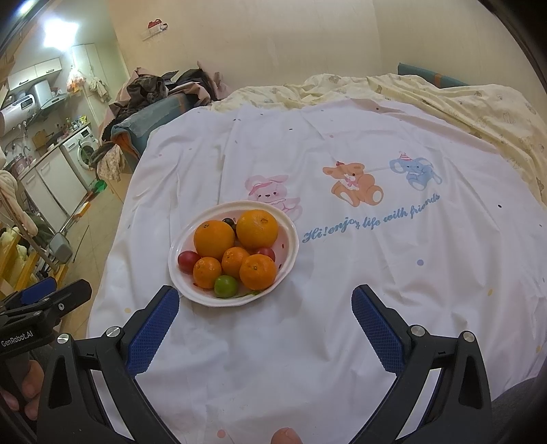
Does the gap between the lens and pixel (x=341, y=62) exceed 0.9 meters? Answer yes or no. yes
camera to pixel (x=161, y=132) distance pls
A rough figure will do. Around 56 centimeters.
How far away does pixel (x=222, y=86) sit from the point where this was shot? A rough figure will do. I'd say 117 centimeters.
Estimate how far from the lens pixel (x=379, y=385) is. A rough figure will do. The camera is 14 centimeters from pixel (x=379, y=385).
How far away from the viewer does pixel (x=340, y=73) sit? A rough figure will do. Maybe 124 centimeters.
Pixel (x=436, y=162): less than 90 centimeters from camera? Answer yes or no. yes
